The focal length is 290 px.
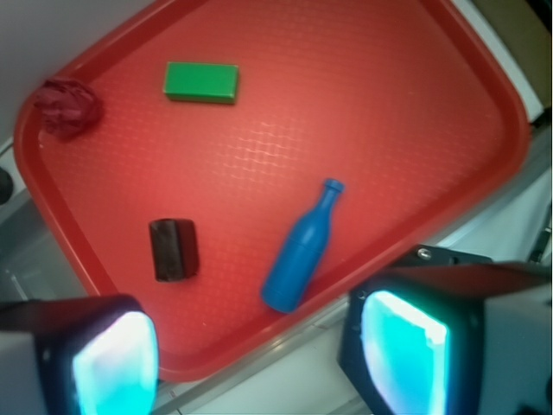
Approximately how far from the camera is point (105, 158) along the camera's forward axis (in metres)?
0.265

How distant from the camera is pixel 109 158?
0.265 metres

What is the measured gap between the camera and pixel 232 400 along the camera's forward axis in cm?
25.8

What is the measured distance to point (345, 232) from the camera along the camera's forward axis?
25.1cm

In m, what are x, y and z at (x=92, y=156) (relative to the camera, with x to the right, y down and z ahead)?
(-0.162, -0.052, 0.265)

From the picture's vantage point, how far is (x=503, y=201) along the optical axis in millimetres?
252

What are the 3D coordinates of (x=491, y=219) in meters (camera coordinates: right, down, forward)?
(0.213, 0.007, 0.252)

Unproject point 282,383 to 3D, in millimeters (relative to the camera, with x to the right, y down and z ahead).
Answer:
(18, 159, 257)

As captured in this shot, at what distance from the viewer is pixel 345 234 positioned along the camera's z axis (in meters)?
0.251

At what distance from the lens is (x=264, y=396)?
258 millimetres

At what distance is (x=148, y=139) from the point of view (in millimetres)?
263

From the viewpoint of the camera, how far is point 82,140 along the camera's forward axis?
26.6 cm
